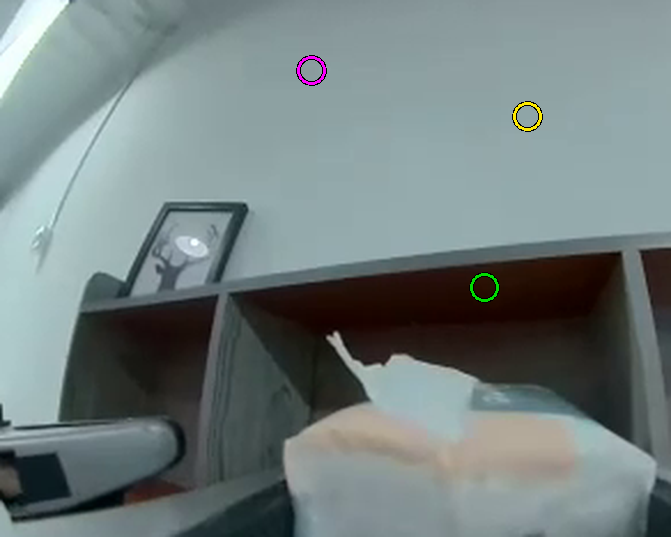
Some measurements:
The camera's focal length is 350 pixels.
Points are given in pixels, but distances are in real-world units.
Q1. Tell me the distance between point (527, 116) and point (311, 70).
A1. Around 48.4 cm

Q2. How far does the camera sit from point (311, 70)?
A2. Around 71.2 cm

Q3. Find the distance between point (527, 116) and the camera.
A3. Around 39.6 cm

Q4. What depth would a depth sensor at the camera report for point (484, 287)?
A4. Around 24.1 cm

